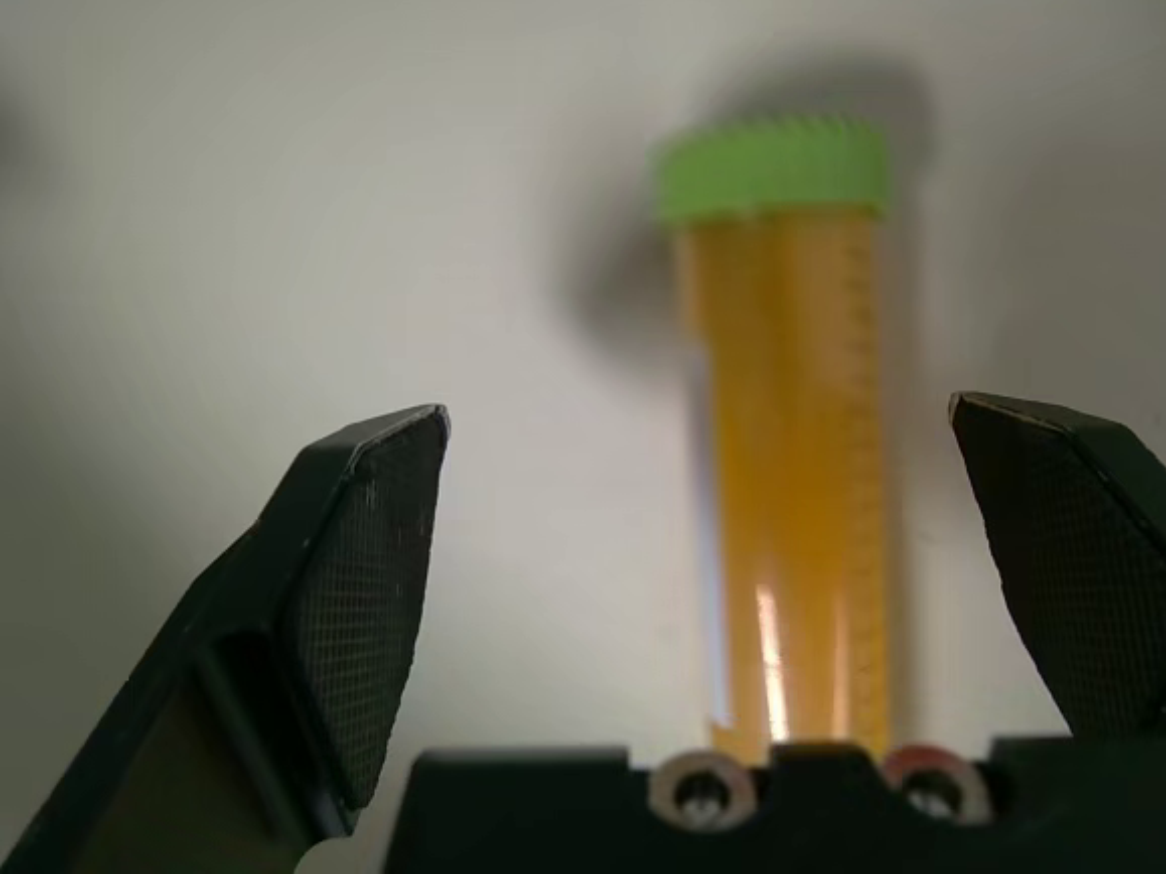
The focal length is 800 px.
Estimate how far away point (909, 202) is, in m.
0.122
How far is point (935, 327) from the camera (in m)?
0.122
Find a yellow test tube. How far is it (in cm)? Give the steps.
Pixel: (772, 208)
Edges: (697, 445), (878, 434)
Span in pixels = sqrt((878 - 697)**2 + (445 - 434)**2) = 181 px
Physical span ~ 2.6 cm
Depth = focal length * physical span / span in pixels = 800 * 2.6 / 181 = 11.5 cm
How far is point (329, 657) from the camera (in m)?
0.068
